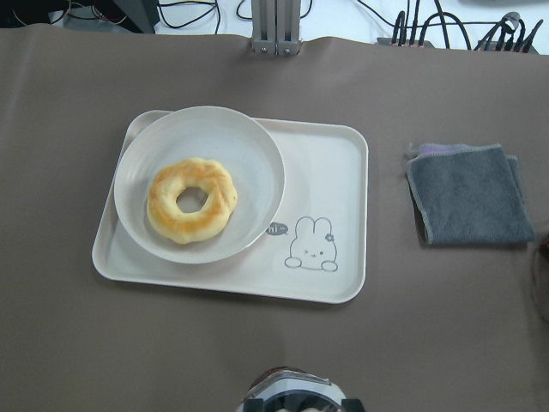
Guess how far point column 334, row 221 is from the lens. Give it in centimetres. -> 46.9 cm
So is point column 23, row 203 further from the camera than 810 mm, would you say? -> nope
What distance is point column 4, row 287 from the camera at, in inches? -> 17.5 in
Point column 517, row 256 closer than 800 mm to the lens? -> yep
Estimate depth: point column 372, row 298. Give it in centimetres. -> 43.6 cm
